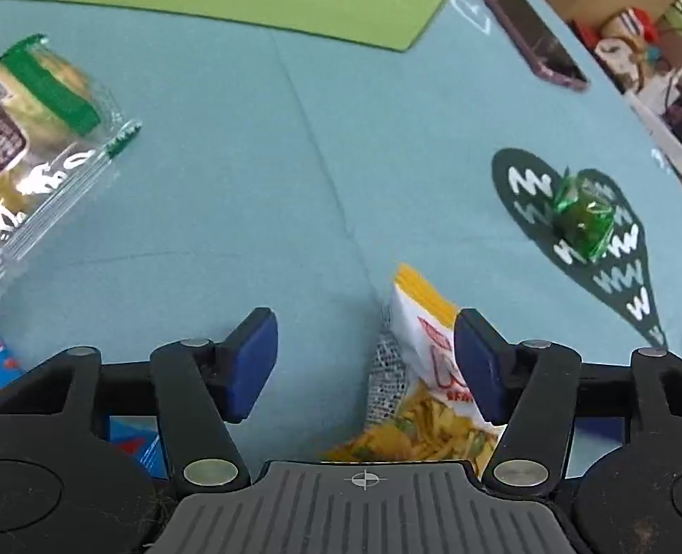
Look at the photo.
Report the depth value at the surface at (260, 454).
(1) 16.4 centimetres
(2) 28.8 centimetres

1

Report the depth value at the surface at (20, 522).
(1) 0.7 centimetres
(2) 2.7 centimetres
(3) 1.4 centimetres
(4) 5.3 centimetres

4

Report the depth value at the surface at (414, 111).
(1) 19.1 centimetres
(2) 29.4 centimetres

2

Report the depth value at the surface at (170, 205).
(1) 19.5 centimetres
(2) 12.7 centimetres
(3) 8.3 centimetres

1

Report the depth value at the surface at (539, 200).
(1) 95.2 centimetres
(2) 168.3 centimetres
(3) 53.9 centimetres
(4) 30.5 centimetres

4

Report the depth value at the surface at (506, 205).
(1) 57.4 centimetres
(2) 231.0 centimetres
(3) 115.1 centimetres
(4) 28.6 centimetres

4

